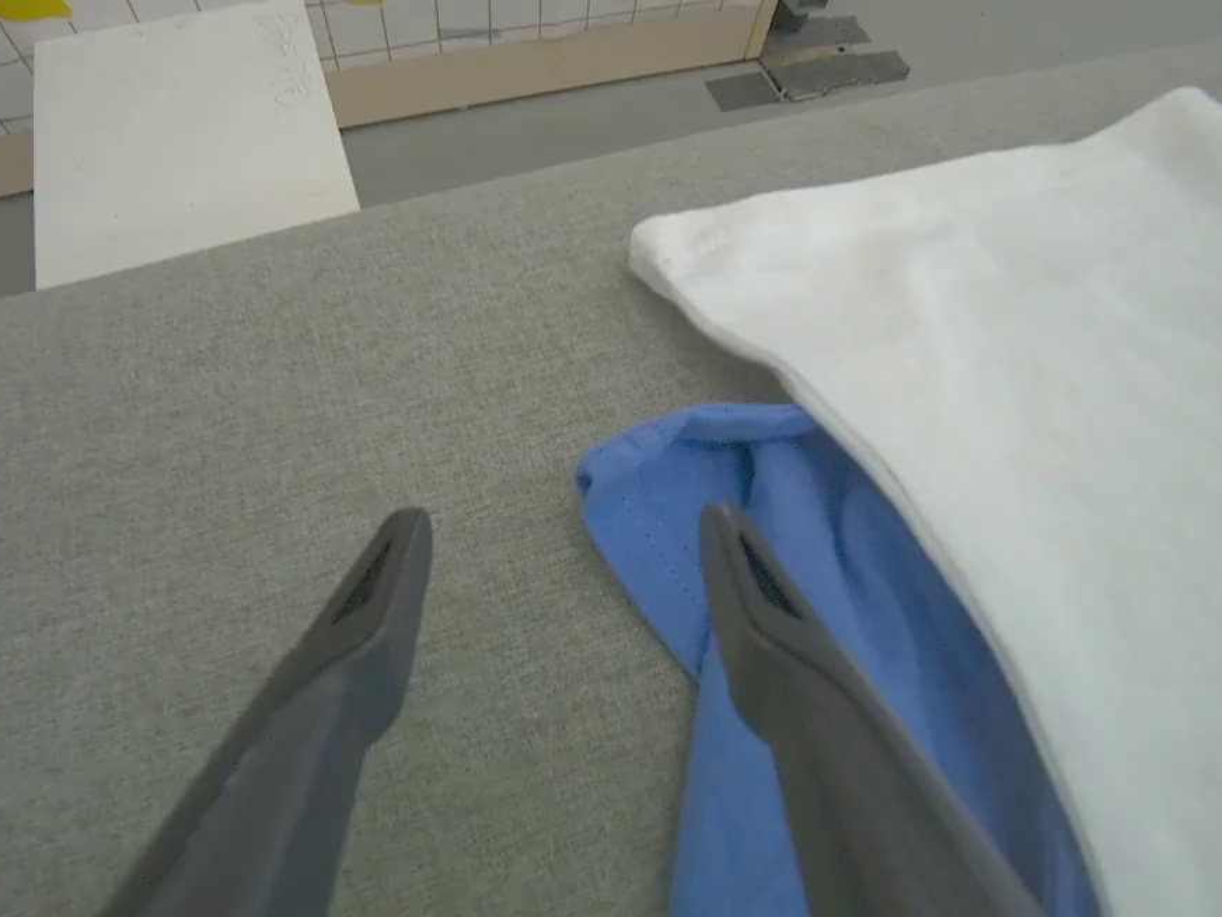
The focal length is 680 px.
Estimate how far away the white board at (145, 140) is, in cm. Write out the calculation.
True size ≈ 22.0 cm
Endpoints: (34, 168), (326, 95)
Size in pixels = √((326 − 34)² + (168 − 95)²) = 301 px
Depth = focal length × true size ÷ size in pixels = 680 × 22.0 ÷ 301 = 49.7 cm
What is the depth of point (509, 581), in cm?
15.2
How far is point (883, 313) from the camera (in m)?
0.180
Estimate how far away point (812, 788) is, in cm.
6.8
